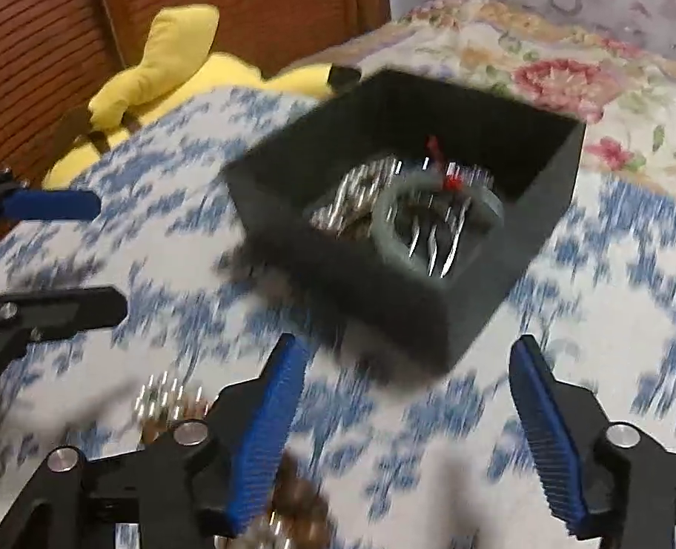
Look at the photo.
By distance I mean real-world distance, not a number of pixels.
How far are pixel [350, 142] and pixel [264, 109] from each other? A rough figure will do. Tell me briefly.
Best guess: 14 centimeters.

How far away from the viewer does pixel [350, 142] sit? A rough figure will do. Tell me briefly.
About 26 centimeters.

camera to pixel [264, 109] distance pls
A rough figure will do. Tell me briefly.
I'd say 37 centimeters.

